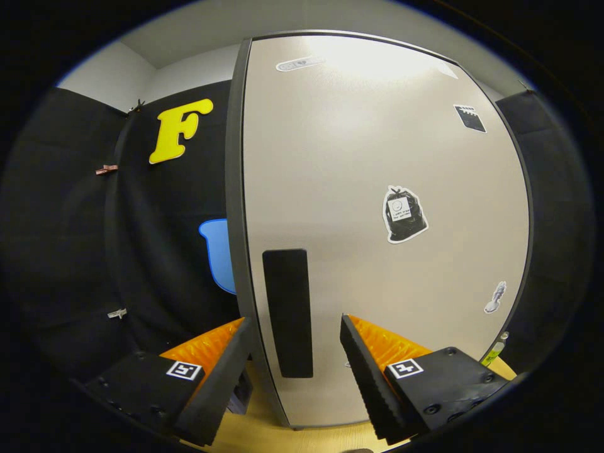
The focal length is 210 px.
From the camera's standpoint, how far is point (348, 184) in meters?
0.17

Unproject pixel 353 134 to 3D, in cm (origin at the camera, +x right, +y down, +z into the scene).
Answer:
(4.6, -9.5, 16.5)

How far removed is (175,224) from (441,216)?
0.77m

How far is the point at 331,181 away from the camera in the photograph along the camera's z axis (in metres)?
0.17

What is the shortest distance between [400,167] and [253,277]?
0.561 ft

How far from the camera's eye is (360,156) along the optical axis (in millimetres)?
165

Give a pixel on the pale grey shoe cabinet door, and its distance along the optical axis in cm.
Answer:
(380,189), 16.5 cm

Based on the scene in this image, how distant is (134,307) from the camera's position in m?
0.59

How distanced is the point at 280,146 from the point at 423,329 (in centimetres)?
25.5

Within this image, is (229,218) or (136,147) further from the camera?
(136,147)

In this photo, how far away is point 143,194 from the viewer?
0.64 m

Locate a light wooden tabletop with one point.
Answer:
[273, 434]

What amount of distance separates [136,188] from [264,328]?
847 millimetres

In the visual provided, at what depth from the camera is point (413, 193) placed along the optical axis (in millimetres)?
164

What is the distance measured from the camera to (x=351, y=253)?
16.7 cm

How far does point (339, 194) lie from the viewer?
16.6 centimetres

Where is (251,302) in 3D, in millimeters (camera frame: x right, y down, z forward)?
(-45, 77, 167)
